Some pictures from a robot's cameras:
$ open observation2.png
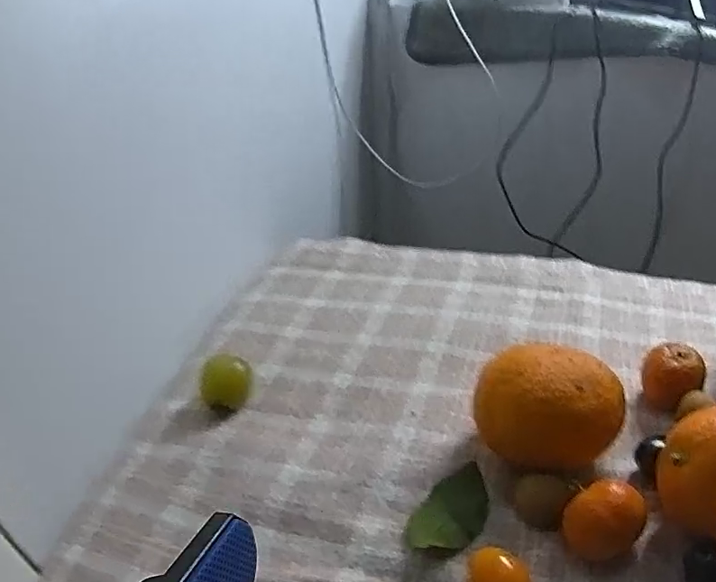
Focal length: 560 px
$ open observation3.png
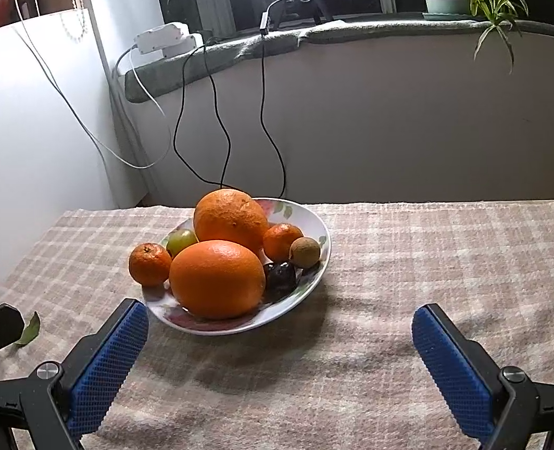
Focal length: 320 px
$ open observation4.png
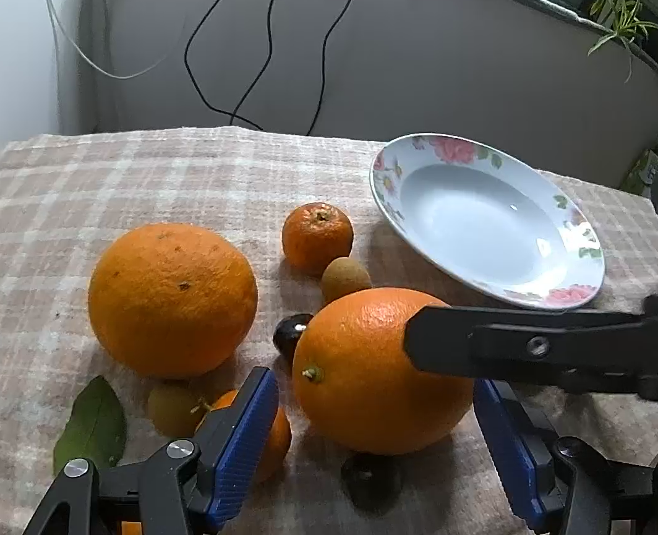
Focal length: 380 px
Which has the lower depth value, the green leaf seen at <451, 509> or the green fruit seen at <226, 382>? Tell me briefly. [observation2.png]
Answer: Should be the green leaf.
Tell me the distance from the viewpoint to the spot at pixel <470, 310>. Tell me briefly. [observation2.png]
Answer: About 0.381 meters from the camera.
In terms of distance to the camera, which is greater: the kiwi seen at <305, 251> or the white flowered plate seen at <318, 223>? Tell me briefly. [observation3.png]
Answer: That would be the white flowered plate.
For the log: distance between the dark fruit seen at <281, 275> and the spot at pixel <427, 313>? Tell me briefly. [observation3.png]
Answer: Looks like 0.163 meters.
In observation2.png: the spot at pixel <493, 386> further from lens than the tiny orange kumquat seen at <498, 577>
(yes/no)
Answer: yes
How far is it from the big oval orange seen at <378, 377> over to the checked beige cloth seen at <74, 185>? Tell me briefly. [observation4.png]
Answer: It comes to 0.257 meters.
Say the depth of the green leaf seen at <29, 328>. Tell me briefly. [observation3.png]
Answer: Roughly 0.282 meters.
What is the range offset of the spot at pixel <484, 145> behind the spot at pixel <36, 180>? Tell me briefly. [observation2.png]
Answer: My estimate is 0.408 meters.
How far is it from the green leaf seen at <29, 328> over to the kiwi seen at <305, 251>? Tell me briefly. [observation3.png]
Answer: roughly 0.334 meters
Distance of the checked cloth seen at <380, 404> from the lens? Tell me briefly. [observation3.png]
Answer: It's roughly 0.181 meters from the lens.
